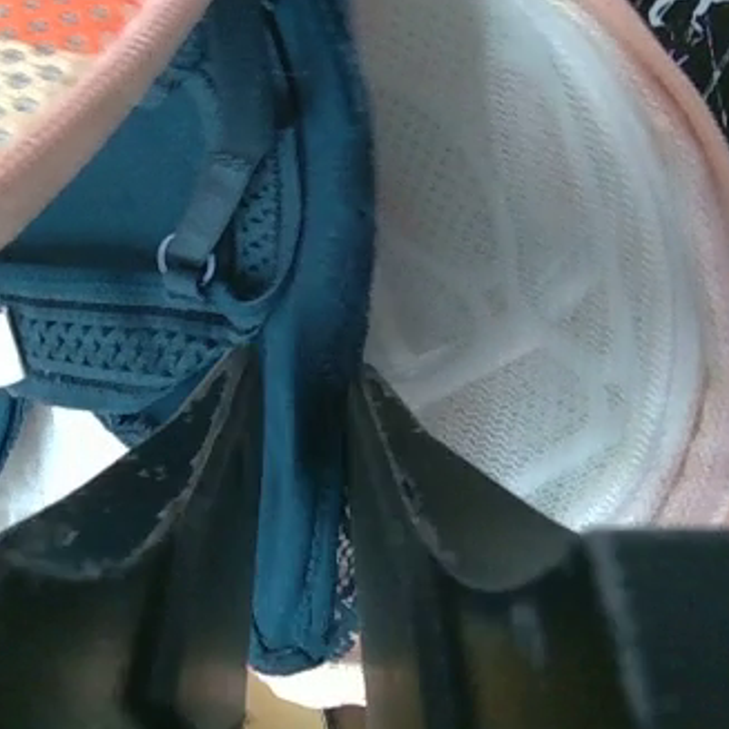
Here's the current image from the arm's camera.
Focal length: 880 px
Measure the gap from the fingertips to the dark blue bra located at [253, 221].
29 mm

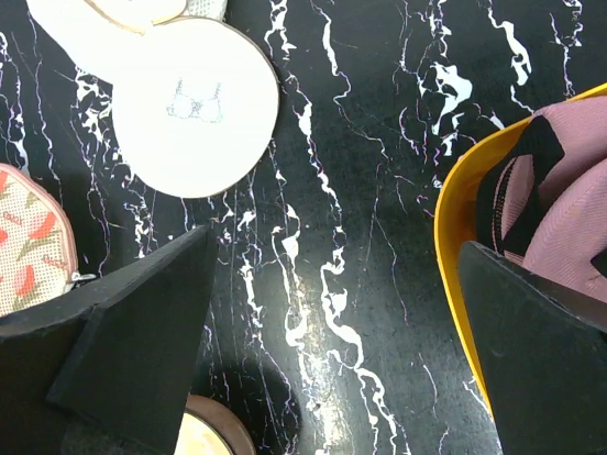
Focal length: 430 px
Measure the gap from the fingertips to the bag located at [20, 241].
379 mm

